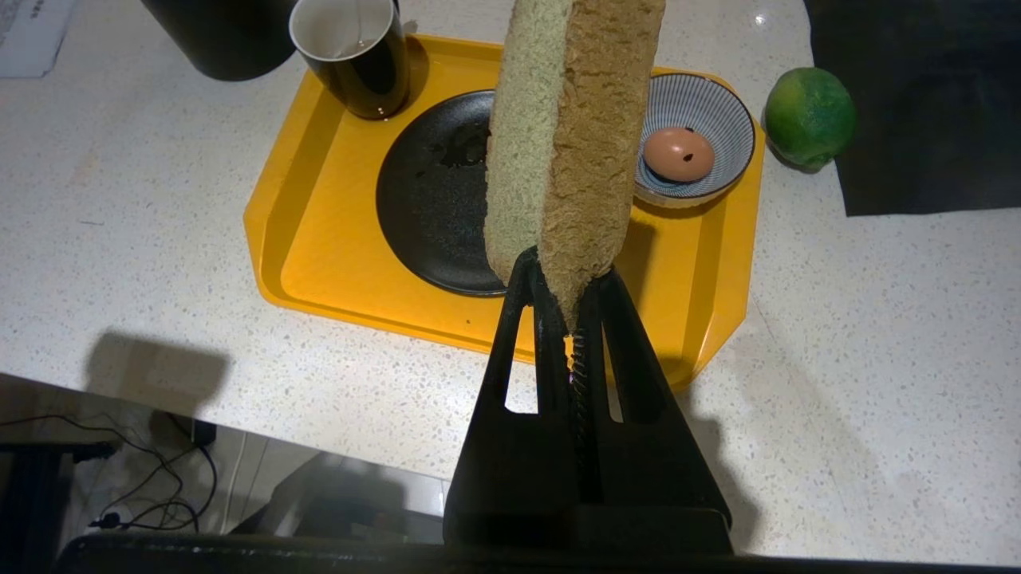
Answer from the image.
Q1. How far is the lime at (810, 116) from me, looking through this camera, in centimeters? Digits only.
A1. 42.3

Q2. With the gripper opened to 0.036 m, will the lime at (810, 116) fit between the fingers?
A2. Nope

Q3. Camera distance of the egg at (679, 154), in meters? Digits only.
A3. 0.424

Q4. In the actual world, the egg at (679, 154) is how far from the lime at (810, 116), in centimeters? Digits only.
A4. 11.4

